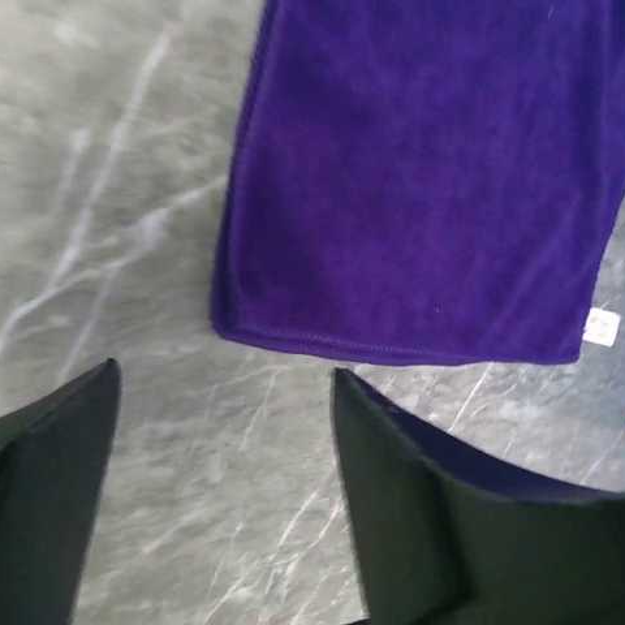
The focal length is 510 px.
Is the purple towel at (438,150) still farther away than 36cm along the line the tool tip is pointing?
no

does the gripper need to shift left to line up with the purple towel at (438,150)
no

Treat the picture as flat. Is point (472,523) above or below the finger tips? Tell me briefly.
Point (472,523) appears below the finger tips in the picture.

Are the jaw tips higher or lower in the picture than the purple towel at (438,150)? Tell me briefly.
In the picture, the jaw tips appear lower than the purple towel at (438,150).

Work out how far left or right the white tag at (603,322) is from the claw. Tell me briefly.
28.8cm right, roughly.

